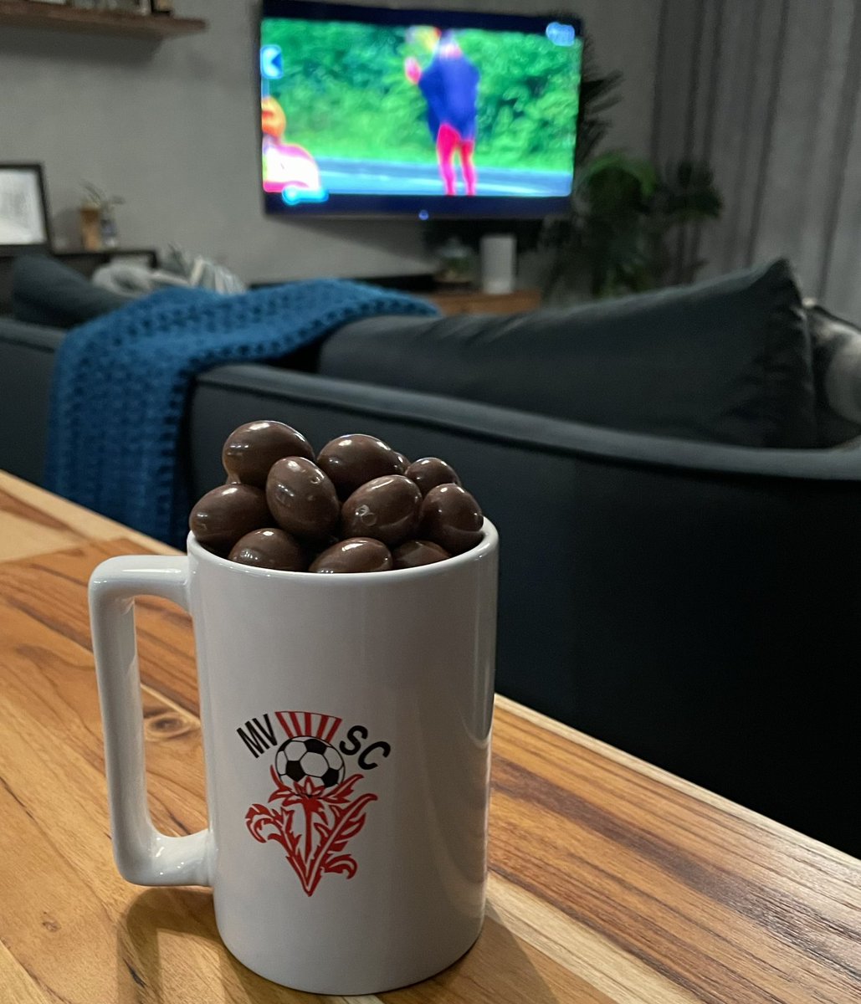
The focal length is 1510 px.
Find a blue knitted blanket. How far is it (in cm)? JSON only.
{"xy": [156, 381], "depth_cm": 236.9}
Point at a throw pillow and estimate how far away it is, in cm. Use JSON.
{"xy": [616, 361], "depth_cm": 203.2}
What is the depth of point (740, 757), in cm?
184.1
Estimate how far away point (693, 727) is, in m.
1.856
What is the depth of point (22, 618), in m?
1.727
